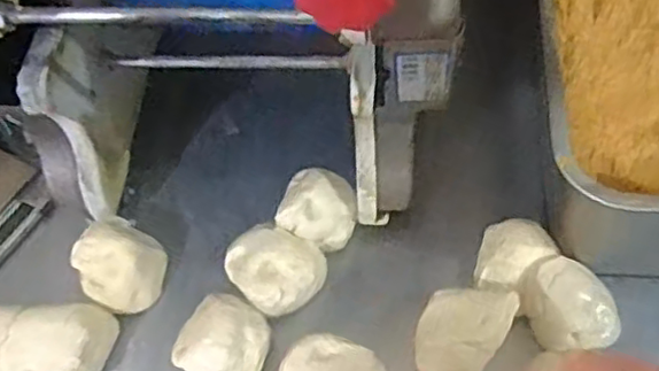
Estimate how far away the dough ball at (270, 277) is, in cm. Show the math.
Edges: (242, 234), (309, 301)
Physical size ≈ 7.6 cm
Size in pixels = √((309 - 242)² + (301 - 234)²) = 95 px
Focal length ≈ 730 px
Depth = focal length · physical size / size in pixels = 730 · 7.6 / 95 = 58.4 cm
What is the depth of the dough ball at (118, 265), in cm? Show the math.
Edges: (74, 242), (161, 294)
Physical size ≈ 7.9 cm
Size in pixels = √((161 - 74)² + (294 - 242)²) = 101 px
Depth = focal length · physical size / size in pixels = 730 · 7.9 / 101 = 57.1 cm
